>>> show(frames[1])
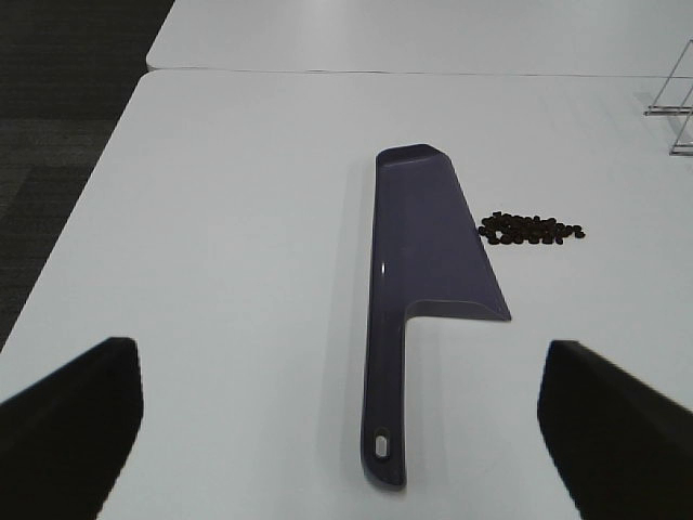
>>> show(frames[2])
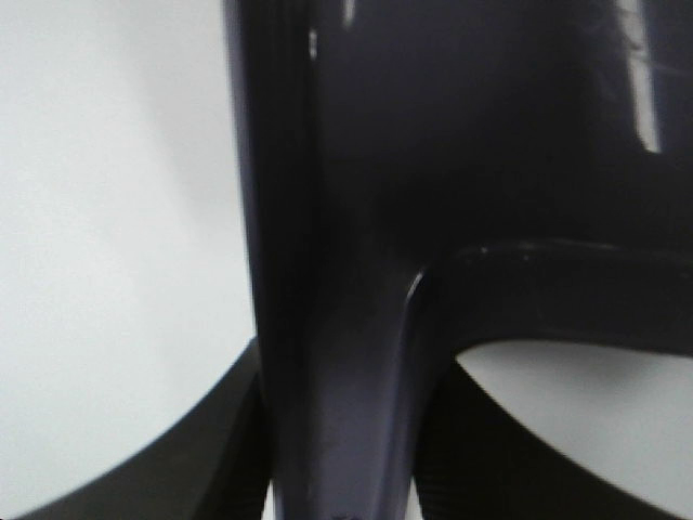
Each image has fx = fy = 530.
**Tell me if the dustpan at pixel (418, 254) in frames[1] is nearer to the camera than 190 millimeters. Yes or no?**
No

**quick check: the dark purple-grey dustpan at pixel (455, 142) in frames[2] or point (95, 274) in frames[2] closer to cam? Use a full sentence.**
Out of the dark purple-grey dustpan at pixel (455, 142) in frames[2] and point (95, 274) in frames[2], closest to the camera is the dark purple-grey dustpan at pixel (455, 142) in frames[2].

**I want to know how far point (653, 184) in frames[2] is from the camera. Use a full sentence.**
Point (653, 184) in frames[2] has a depth from the camera of 106 millimeters.

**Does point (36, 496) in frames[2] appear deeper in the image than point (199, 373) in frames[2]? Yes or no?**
Yes

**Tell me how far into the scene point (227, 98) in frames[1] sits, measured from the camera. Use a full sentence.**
The distance from the camera to point (227, 98) in frames[1] is 651 millimeters.

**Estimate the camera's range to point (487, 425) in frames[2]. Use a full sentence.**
Along the camera's viewing axis, point (487, 425) in frames[2] is 82 millimeters out.

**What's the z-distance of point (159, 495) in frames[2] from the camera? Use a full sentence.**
Point (159, 495) in frames[2] is at a depth of 63 millimeters.

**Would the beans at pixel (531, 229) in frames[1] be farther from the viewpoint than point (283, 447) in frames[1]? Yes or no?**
Yes

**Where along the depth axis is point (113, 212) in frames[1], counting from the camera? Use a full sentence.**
Measured from the camera, point (113, 212) in frames[1] is 512 millimeters away.

